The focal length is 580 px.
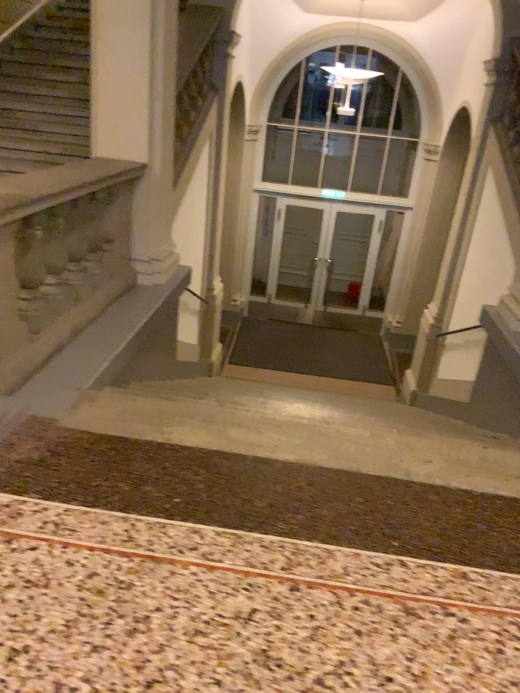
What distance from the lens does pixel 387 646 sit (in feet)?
5.36

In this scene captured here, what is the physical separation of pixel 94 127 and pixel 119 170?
655mm

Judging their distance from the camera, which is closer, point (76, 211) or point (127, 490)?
point (127, 490)

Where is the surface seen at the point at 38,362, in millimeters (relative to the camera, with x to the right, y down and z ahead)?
(-1103, 119, 2881)

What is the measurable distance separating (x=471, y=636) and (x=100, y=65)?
12.8ft

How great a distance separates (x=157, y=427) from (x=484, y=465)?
4.72 ft

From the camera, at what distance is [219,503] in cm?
213

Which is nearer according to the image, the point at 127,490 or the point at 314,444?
the point at 127,490

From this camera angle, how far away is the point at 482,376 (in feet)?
15.0

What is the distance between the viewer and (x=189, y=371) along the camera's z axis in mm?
4645

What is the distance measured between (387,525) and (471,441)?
94 cm

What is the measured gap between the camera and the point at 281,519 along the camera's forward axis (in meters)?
2.08

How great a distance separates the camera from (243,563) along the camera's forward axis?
6.15 ft

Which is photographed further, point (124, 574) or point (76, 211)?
point (76, 211)

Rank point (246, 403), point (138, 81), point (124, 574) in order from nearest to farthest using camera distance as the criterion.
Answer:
point (124, 574), point (246, 403), point (138, 81)

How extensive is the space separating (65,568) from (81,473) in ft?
1.54

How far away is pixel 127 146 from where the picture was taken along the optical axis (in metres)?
4.05

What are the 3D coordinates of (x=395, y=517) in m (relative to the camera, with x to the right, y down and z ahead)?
(0.51, 0.66, 2.15)

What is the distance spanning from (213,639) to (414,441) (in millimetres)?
1413

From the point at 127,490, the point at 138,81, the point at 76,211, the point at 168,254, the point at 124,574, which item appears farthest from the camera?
the point at 168,254

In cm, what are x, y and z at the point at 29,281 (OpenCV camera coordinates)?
(-113, -28, 285)

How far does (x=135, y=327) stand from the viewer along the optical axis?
3.58 meters

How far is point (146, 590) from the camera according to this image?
1.74 meters
